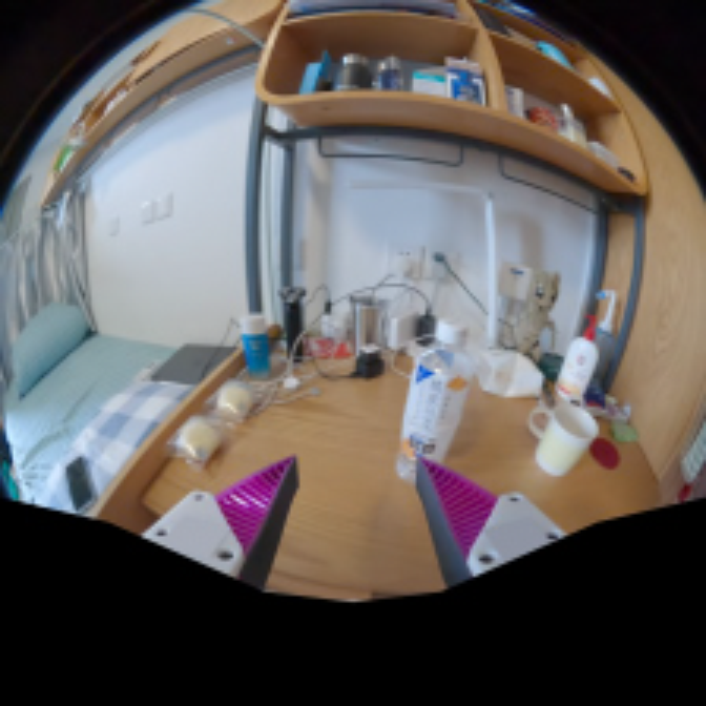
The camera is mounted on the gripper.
<question>is point <253, 140> nearer to camera compared to the white cup at <562, 442></question>
<answer>no</answer>
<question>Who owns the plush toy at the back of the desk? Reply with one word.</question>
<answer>Unknown</answer>
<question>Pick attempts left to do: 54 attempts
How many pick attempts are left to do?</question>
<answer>There are 54 attempts left to do.</answer>
<question>So how far away from us is the point at <260, 351> in this picture? Tell me briefly.</question>
<answer>About 49.1 cm from the camera.</answer>
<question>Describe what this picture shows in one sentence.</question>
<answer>A wide-angle view shows two gripper fingers in front of a wooden desk holding a clear bottle, a mug, cables and other small items, with shelves above and a bed to the left.</answer>
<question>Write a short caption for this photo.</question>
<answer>A gripper reaches over a cluttered wooden desk beside a bed.</answer>
